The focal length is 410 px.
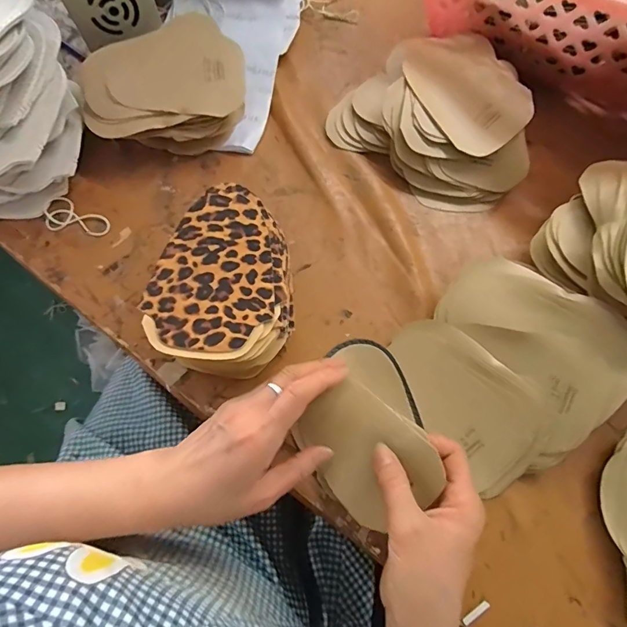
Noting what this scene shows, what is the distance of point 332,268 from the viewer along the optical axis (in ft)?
1.326

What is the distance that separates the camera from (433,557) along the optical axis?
10.21 inches

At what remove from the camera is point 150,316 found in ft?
1.056

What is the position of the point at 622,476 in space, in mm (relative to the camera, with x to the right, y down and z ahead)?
(247, 130, 328)

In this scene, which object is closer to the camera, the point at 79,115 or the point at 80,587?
the point at 80,587

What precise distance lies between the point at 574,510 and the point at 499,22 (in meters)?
0.454

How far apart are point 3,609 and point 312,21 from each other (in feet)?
1.891

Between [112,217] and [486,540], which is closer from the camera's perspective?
[486,540]

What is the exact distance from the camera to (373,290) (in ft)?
1.304

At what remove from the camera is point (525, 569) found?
33.2cm

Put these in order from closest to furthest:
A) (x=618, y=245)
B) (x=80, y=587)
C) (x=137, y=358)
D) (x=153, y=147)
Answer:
(x=80, y=587) < (x=618, y=245) < (x=137, y=358) < (x=153, y=147)

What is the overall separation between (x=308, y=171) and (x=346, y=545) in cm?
39.5

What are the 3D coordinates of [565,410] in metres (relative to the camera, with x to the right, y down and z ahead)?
(0.199, 0.077, 0.324)

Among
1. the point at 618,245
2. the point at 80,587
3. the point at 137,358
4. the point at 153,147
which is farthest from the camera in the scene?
the point at 153,147

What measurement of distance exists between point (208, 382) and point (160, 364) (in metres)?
0.049

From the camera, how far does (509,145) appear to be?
1.319 ft

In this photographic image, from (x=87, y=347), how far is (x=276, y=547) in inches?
32.04

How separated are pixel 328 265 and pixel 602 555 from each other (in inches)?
13.17

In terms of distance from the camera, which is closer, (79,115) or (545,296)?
(545,296)

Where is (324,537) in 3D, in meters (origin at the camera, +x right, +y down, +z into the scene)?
(0.011, 0.236, 0.433)

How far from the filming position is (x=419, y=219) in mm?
417

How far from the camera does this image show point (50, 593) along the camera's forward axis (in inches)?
7.91

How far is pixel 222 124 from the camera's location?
1.365 ft
